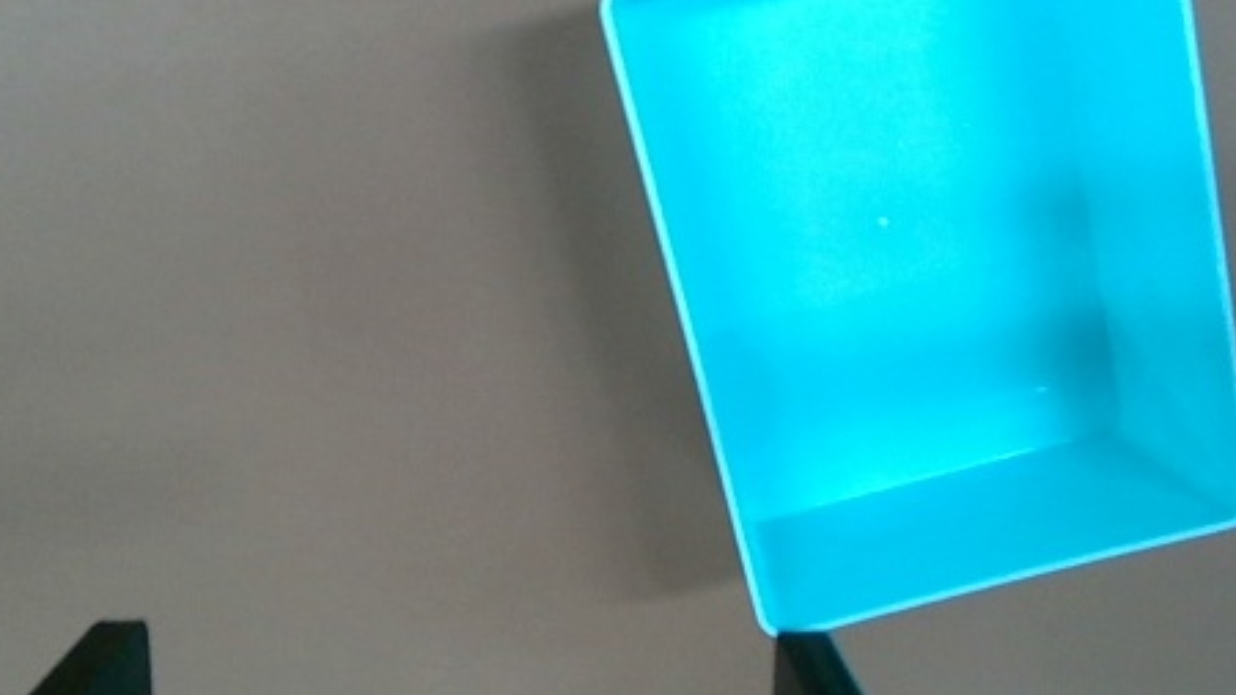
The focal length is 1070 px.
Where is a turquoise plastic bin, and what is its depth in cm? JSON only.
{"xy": [916, 116], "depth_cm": 55.2}
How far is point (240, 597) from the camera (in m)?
0.614
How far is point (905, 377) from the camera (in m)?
0.583
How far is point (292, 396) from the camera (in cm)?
58.7
